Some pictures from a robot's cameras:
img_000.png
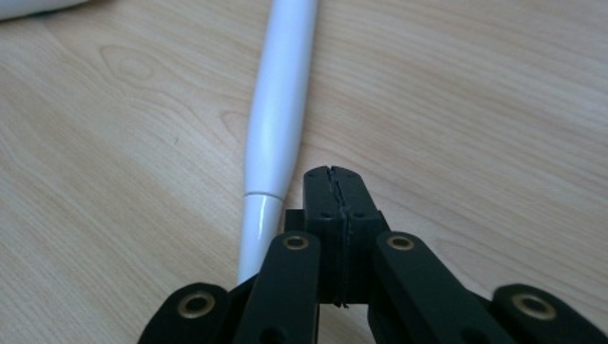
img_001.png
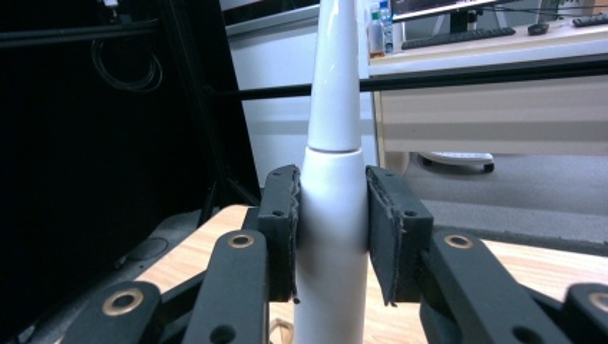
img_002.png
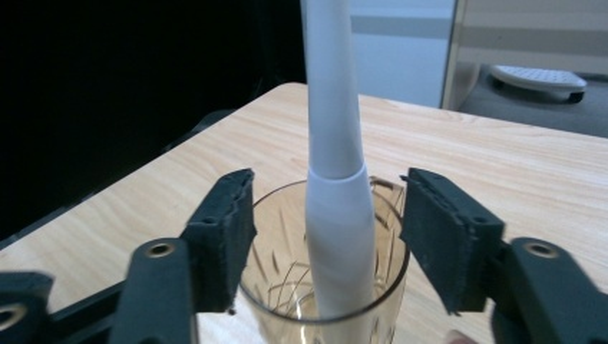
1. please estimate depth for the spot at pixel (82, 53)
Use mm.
1005
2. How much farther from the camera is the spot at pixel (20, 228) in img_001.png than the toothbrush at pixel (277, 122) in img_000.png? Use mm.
878
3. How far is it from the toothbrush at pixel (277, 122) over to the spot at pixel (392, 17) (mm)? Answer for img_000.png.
100
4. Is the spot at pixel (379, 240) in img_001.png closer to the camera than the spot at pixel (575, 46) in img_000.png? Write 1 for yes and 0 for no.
1
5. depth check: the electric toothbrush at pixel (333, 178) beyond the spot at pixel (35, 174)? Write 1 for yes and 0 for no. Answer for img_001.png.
0
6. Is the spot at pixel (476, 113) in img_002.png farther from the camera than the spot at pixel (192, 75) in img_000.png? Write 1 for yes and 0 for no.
1
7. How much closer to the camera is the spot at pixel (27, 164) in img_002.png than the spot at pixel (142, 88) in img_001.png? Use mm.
336
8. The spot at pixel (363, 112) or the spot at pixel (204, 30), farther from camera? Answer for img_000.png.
spot at pixel (204, 30)
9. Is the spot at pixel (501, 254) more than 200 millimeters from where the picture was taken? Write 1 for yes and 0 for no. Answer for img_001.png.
1
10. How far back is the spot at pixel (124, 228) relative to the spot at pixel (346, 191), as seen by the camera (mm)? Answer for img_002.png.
189
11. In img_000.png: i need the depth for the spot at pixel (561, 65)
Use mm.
157
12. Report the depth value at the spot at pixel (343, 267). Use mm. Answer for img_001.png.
94
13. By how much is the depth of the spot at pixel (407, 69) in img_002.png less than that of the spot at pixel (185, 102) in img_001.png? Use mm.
211
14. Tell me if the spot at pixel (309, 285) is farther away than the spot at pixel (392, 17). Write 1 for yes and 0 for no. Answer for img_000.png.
0
